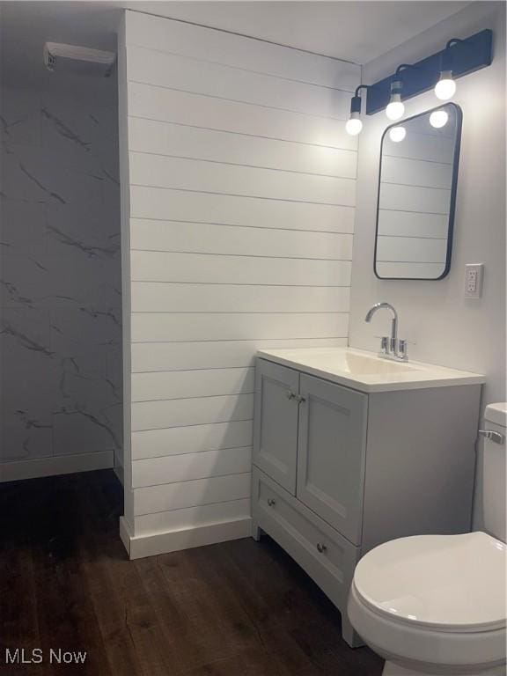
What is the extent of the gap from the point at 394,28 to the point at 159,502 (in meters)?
2.25

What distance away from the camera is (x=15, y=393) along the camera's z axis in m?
3.02

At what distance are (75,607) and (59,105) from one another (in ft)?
8.44

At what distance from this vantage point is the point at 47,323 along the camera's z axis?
10.0ft

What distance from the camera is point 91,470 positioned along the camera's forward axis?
323 centimetres

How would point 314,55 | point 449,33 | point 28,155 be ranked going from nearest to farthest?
1. point 449,33
2. point 314,55
3. point 28,155

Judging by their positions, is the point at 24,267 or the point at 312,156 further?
the point at 24,267

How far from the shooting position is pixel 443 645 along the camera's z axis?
3.94 ft

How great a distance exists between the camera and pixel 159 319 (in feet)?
7.41

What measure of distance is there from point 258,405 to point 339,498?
2.27 ft

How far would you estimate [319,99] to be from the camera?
2469 mm

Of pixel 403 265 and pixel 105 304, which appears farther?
pixel 105 304

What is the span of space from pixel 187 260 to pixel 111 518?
4.51ft

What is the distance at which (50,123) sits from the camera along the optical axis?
117 inches

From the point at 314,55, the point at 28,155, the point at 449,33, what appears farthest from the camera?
the point at 28,155

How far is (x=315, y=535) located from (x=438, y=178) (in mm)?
1478

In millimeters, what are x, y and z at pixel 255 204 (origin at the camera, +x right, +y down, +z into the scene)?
(10, -610, 2393)

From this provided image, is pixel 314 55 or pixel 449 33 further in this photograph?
pixel 314 55

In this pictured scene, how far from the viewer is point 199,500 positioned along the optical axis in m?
2.43

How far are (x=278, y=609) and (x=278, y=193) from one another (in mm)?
1758

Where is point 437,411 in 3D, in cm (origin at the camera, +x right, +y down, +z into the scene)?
(65, 26, 184)

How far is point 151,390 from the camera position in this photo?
7.47 feet

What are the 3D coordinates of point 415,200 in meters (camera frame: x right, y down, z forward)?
(0.68, -0.58, 2.19)
